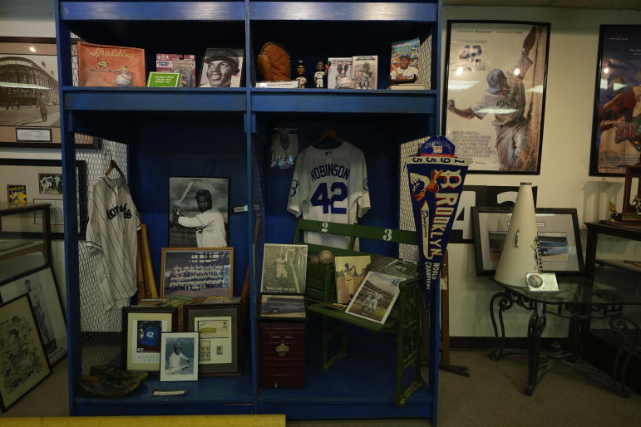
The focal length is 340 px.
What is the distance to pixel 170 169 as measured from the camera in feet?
8.56

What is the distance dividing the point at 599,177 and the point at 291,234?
256cm

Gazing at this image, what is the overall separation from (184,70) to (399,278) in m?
1.82

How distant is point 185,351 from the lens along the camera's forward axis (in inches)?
82.8

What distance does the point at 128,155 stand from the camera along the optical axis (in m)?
2.52

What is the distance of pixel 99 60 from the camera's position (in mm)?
1819

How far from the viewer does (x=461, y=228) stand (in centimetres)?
287

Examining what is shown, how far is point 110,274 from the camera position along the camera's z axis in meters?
2.25

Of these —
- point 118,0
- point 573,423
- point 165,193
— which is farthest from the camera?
point 165,193

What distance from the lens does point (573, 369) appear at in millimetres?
2772

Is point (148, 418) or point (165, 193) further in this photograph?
point (165, 193)

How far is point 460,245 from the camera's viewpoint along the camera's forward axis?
2.89 metres

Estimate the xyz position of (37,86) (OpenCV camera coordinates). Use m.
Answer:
(-2.19, -0.98, 2.45)

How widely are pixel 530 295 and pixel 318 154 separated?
174 cm

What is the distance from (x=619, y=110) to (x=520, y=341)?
2.04 m

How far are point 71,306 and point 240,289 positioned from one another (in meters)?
1.16

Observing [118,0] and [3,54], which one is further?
[3,54]

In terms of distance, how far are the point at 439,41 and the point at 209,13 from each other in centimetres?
124

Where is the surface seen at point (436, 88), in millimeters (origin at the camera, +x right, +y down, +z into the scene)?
(628, -687, 1880)

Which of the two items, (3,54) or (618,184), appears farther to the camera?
(618,184)

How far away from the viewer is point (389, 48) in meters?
2.44

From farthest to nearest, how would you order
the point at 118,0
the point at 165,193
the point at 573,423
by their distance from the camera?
the point at 165,193 > the point at 573,423 > the point at 118,0

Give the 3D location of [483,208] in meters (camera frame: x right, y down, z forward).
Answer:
(1.29, -0.04, 2.82)
